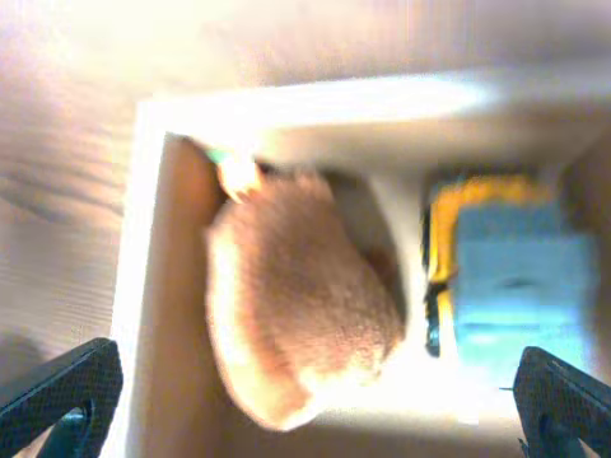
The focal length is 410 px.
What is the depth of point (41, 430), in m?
0.069
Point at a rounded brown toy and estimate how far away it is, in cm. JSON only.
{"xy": [297, 305], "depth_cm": 15.2}
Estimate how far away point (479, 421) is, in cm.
20.4
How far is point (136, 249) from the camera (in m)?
0.154
